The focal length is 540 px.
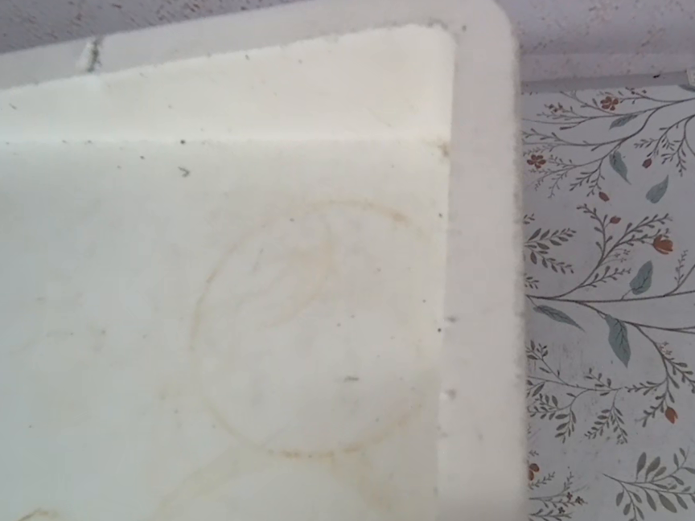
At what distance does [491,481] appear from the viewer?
0.277 ft

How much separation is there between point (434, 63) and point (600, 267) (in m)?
0.316

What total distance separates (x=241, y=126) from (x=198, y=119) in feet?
0.041

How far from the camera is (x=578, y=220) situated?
0.422m

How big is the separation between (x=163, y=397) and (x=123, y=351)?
0.018 meters

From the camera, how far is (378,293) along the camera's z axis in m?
0.137

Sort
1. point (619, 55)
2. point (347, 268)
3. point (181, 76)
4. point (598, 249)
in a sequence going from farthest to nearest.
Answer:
point (619, 55)
point (598, 249)
point (181, 76)
point (347, 268)

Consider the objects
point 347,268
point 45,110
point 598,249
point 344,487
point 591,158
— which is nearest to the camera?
point 344,487

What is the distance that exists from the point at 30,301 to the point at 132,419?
0.157 feet

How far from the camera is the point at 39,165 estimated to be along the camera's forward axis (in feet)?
0.633

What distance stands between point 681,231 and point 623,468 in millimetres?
191

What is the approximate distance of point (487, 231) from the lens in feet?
0.349

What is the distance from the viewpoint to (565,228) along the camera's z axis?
1.379ft

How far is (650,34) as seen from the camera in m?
0.483

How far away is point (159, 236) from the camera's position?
0.547 feet

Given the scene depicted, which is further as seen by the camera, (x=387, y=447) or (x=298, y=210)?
(x=298, y=210)

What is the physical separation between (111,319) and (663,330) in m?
0.355

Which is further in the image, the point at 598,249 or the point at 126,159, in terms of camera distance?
the point at 598,249

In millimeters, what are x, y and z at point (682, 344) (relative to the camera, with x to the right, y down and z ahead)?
(245, 56, 350)

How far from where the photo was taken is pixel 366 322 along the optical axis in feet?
0.443

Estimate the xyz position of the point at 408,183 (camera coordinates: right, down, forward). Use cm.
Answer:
(1.8, -1.9, 14.9)

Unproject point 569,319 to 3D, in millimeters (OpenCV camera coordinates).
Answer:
(168, 41, 382)

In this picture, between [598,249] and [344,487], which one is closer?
[344,487]
